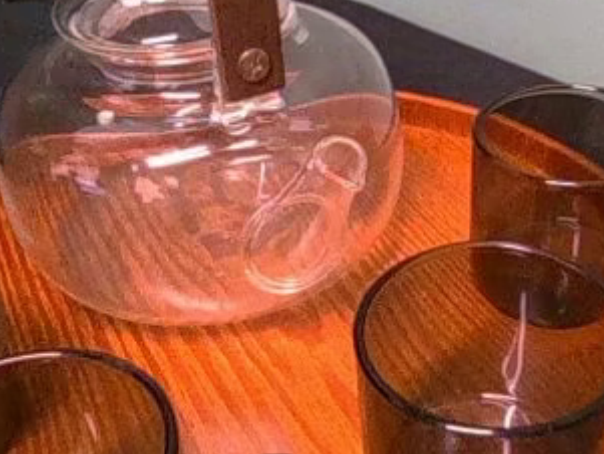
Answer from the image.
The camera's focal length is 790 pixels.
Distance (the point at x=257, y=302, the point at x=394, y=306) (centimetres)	7
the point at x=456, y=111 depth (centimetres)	36
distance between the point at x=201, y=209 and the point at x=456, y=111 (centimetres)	16
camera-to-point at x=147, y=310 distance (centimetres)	26
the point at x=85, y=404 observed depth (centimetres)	20
